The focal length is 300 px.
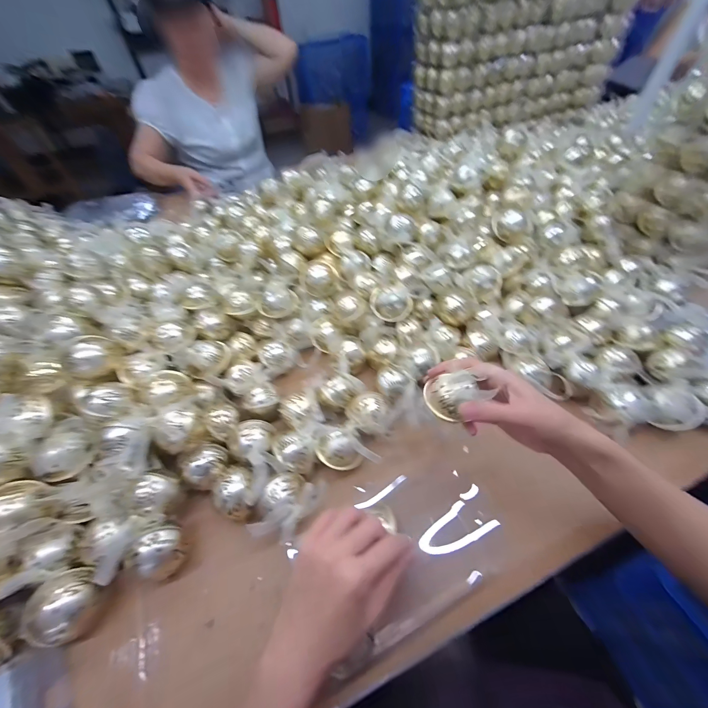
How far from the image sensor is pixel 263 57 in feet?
3.328

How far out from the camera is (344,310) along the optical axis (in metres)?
0.444

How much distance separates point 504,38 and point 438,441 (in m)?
1.184

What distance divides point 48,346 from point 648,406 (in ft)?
2.463

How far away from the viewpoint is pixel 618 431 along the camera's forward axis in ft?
1.226

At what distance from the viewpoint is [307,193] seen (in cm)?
67.7

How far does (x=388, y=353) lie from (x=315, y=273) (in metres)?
0.188

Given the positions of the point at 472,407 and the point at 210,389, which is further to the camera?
the point at 210,389

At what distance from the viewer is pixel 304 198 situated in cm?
70.0

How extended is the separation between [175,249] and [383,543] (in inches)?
23.37

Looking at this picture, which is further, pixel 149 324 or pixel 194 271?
pixel 194 271

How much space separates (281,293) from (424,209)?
32.3cm

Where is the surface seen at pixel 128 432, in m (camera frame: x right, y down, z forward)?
(-0.250, 0.086, 0.329)

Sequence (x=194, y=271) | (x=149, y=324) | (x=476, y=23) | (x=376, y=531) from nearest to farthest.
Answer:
(x=376, y=531), (x=149, y=324), (x=194, y=271), (x=476, y=23)

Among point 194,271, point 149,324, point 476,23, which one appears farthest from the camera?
point 476,23

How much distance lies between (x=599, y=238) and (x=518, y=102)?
81.9cm

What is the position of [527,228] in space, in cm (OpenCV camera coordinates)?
(32.6, -23.6, 55.9)

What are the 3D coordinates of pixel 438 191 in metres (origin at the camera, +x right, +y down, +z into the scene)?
(0.161, -0.309, 0.565)

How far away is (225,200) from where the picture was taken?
2.578ft

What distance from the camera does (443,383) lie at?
0.987 ft

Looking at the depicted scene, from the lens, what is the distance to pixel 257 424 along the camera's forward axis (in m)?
0.378

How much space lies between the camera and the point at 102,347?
37.7 cm

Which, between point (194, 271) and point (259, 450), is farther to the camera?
point (194, 271)
